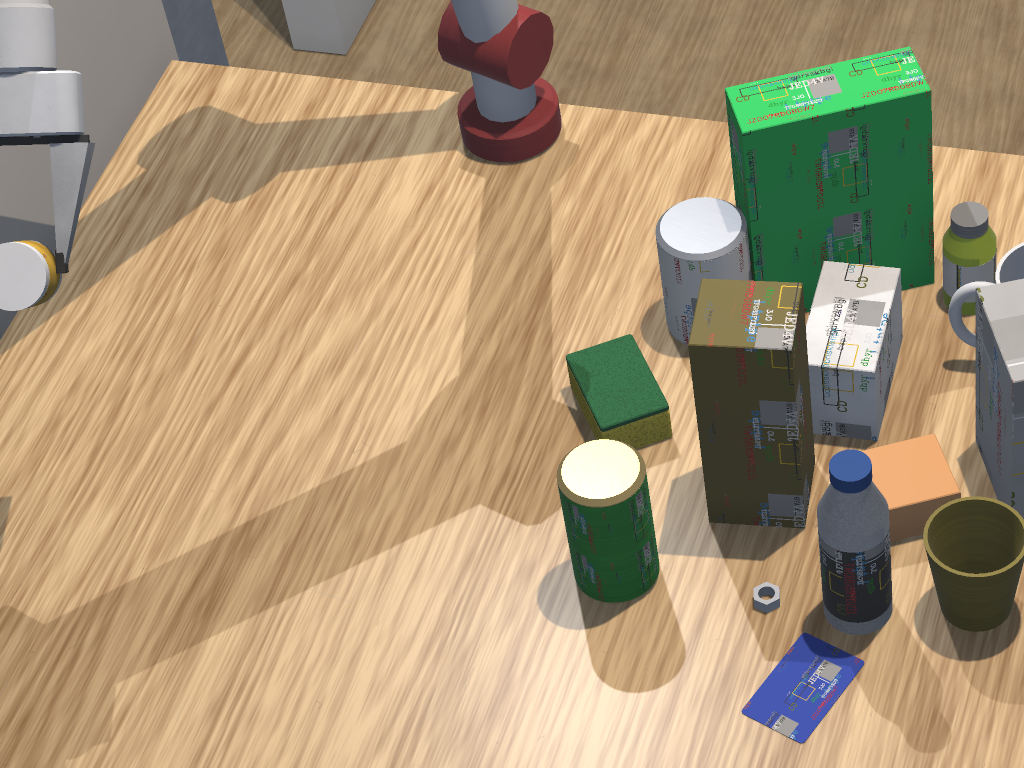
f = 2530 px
From the viewpoint of this photo, the bottle at pixel <968, 252> is 2.04 metres away.
Of the spot at <1001, 500> and the spot at <1011, 149>, the one with the larger depth is the spot at <1011, 149>.
The camera depth at the box at pixel <836, 169> is 2.00 metres.
The z-distance from the camera to the spot at <178, 200> is 2.32 metres.
From the viewpoint of this photo, the spot at <609, 477> is 1.86 metres away.
From where the picture was taken, the spot at <406, 452> is about 2.07 metres away.
